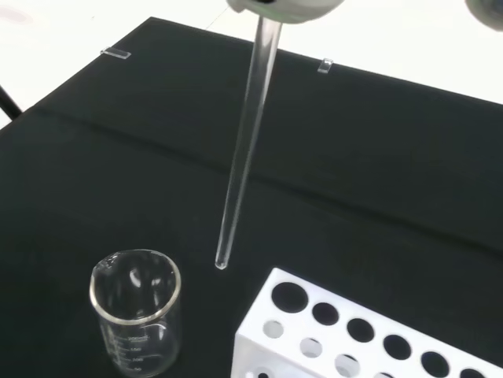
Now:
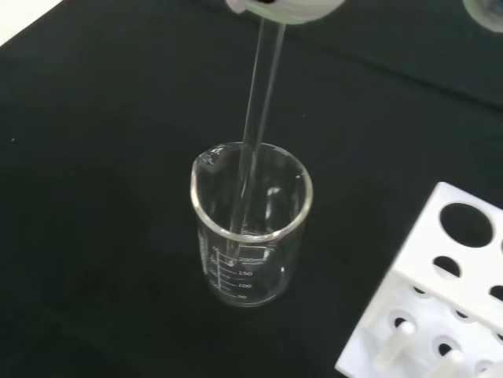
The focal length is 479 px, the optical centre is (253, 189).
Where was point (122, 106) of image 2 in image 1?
[43, 222]
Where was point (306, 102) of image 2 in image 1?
[196, 207]
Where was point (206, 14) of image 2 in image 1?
[115, 140]
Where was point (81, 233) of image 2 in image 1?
[7, 331]
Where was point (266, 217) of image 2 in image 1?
[155, 302]
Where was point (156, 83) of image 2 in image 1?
[72, 200]
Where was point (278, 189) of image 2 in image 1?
[159, 280]
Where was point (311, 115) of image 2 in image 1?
[199, 217]
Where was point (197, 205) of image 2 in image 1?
[95, 303]
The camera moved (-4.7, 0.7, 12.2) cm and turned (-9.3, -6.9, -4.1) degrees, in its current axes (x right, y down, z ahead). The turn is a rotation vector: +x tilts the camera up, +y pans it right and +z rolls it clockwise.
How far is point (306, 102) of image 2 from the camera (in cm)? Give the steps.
Match in image 1: (196, 207)
Lens distortion: small
Corrected for the turn = (196, 207) rotated by (9.3, 6.9, 4.1) degrees = (255, 127)
Parallax in x = 255 − 306 = -51 px
Pixels from centre = 255 − 253 = 2 px
Depth = (focal length × move right − pixels from centre × move ahead) ÷ parallax = (479 × (-4.7) − 2 × 12.2) ÷ (-51) = (-2251.3 − 24.4) ÷ (-51) = -2275.7 ÷ (-51) = 44.6 cm
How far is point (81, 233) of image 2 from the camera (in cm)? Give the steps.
Match in image 1: (7, 331)
Lens distortion: small
Corrected for the turn = (7, 331) rotated by (9.3, 6.9, 4.1) degrees = (76, 230)
Parallax in x = 76 − 81 = -5 px, too small to triangulate
Estimated depth ≈ 35.4 cm
